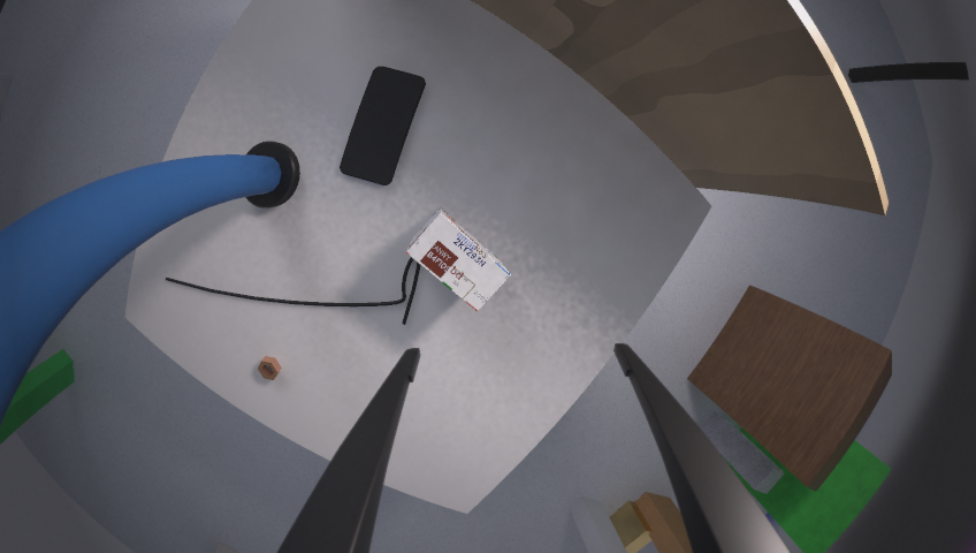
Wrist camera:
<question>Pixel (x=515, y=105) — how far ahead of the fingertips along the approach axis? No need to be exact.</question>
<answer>Around 35 centimeters to go.</answer>
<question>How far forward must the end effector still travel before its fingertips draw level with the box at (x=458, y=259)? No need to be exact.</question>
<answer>That'd be 22 centimeters.</answer>
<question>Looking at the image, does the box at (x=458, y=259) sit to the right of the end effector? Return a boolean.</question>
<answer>false</answer>
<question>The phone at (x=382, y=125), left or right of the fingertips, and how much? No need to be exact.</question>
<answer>Estimate: 15 centimeters left.</answer>
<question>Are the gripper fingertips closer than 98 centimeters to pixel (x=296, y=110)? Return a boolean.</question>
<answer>true</answer>
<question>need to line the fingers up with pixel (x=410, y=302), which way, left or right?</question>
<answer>Left, as far as I can tell.</answer>
